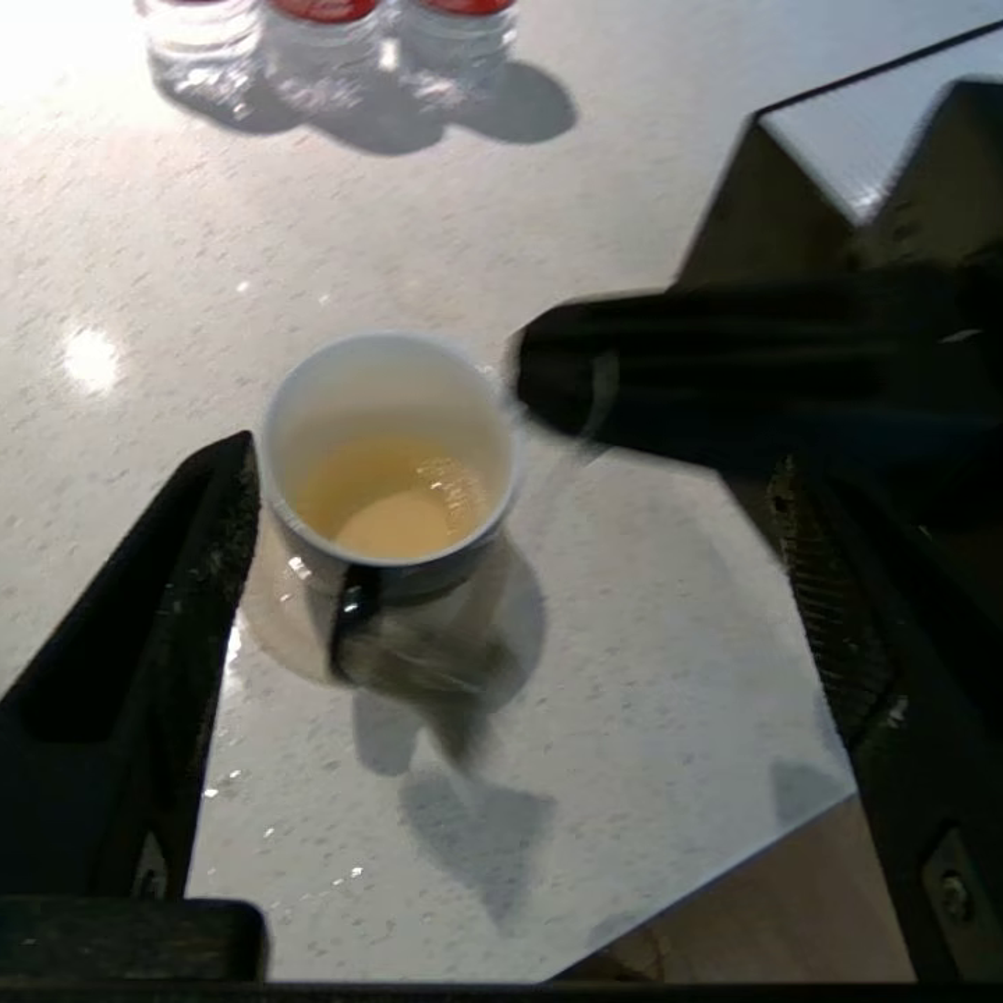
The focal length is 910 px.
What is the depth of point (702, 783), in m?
0.366
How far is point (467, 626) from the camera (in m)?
0.383
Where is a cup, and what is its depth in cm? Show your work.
Location: (389, 387)
Endpoints: (388, 333), (388, 603)
Size in pixels = 603 − 333 = 270 px
Physical size ≈ 9.8 cm
Depth = focal length × physical size / size in pixels = 910 × 9.8 / 270 = 33.0 cm
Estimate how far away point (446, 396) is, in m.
0.337
